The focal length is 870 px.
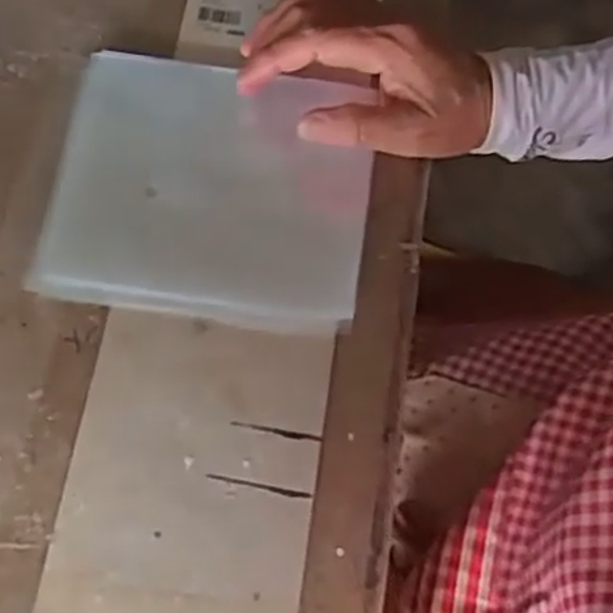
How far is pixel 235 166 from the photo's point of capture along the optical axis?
1.563 feet

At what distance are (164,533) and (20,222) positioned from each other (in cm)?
17.6

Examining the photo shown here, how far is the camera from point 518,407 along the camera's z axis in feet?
1.894

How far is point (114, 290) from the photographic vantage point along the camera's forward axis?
0.442 m

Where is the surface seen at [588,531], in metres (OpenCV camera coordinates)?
(0.123, 0.097, 0.417)

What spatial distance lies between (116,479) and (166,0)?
287 mm

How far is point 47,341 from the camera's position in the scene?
17.13 inches

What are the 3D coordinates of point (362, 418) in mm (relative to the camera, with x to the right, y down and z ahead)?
(26, 53, 436)

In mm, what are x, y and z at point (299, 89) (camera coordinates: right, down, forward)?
(-4, -125, 488)

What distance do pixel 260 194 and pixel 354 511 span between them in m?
0.169

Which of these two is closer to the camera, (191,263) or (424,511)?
(191,263)

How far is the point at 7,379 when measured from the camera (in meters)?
0.428

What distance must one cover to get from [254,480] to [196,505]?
29 mm

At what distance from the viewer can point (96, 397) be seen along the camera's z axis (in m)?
0.428

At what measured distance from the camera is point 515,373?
59.0cm

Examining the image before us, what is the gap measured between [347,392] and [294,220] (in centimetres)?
9.6

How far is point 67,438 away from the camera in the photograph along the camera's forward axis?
16.60 inches

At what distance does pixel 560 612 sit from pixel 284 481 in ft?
0.441

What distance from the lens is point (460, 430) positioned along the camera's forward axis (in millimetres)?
581
